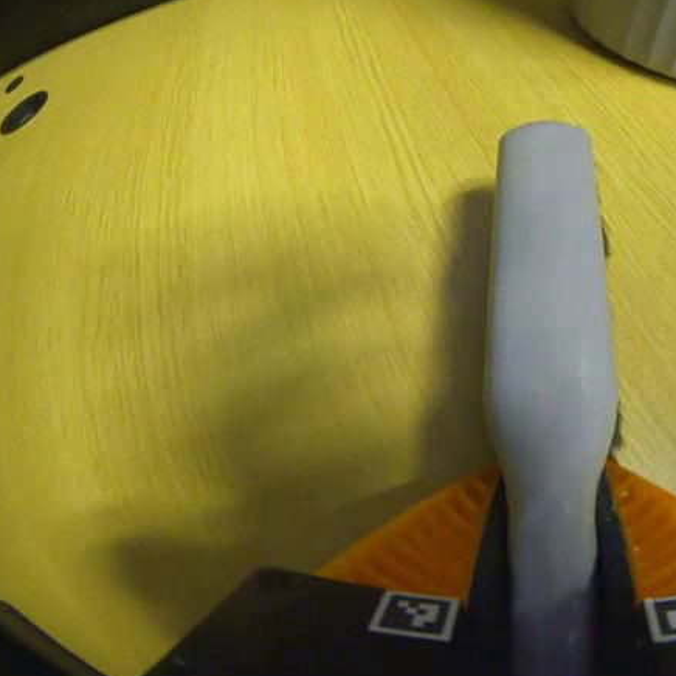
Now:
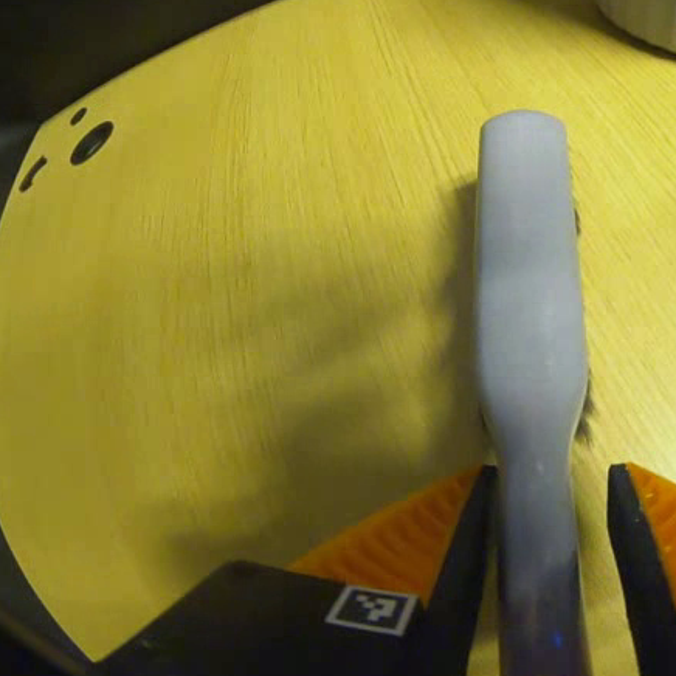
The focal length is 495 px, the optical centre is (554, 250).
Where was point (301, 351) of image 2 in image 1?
[246, 359]
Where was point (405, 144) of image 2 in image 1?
[368, 138]
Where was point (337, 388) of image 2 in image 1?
[288, 403]
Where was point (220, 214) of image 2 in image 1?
[158, 199]
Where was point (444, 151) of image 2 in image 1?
[410, 148]
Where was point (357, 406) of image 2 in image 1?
[312, 425]
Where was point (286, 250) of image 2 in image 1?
[230, 243]
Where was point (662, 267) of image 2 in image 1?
[642, 281]
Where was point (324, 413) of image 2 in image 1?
[274, 431]
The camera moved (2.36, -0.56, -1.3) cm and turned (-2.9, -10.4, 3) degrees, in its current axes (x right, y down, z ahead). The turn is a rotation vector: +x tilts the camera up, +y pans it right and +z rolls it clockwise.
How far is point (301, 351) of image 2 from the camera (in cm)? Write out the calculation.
Same point in image 1: (246, 359)
Lens distortion: too large to triangulate
Estimated depth ≈ 16.9 cm
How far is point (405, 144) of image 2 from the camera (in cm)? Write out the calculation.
Same point in image 1: (368, 138)
Lens distortion: too large to triangulate
Estimated depth ≈ 22.3 cm
